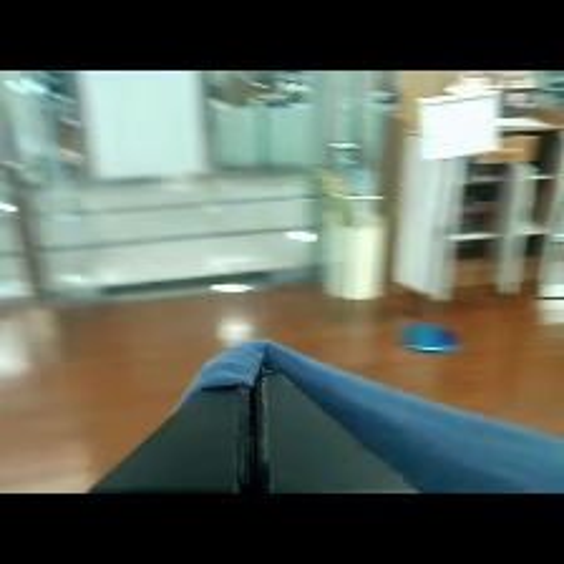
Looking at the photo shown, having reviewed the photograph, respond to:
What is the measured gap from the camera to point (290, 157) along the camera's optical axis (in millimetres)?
2931

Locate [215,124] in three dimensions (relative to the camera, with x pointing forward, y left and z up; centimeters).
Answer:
(281.2, 22.1, 77.8)

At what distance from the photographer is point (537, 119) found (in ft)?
8.799

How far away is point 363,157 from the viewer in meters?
2.936

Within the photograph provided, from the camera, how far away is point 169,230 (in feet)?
9.953

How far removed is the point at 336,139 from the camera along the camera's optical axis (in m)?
2.906

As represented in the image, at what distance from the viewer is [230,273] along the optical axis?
126.17 inches

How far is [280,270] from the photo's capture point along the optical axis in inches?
127.87

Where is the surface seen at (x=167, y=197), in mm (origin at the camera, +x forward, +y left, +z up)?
(2957, 466, 461)

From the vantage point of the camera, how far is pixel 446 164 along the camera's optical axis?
2.494 metres

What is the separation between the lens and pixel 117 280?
3.063 metres
